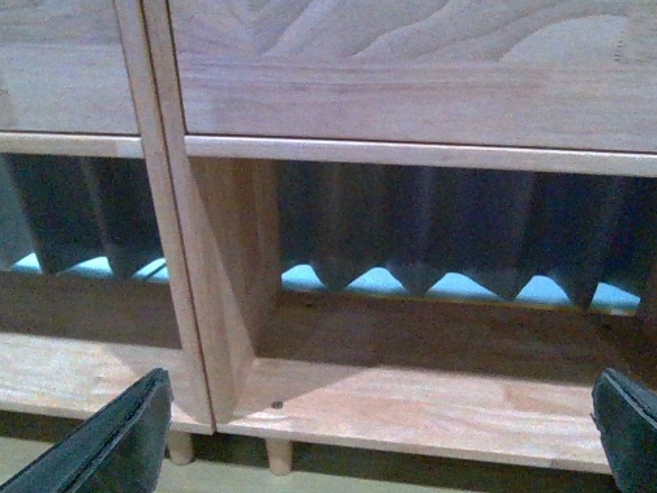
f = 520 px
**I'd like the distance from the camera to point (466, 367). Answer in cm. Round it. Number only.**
73

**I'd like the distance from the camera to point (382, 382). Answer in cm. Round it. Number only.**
70

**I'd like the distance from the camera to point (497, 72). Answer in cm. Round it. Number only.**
38

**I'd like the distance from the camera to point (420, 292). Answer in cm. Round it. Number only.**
86

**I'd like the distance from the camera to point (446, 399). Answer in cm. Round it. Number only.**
67

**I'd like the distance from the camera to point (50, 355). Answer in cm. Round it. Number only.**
77

